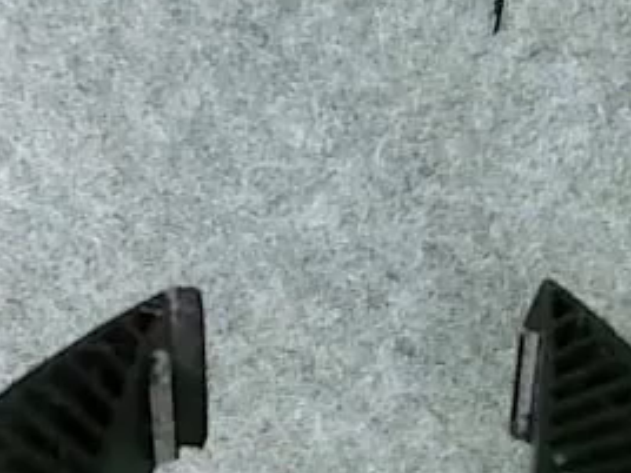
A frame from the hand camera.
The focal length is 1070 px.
1. Let me know the depth of the surface at (243, 278). I need it in metres.
About 0.233 m.
2. Please tell me the depth of the surface at (545, 8) as seen from the camera. I need it in metres.
0.220 m.
3. Guess how far the surface at (90, 67) is from the lens. I need it in metres.
Around 0.225 m.
4. The surface at (107, 394) vs the surface at (213, 234): is the first one nearer the camera?
Yes.
5. distance camera the surface at (288, 415)
I need it in metres.
About 0.238 m.
6. Can you tell how far the surface at (222, 283) is from the camera in metres?
0.233 m.
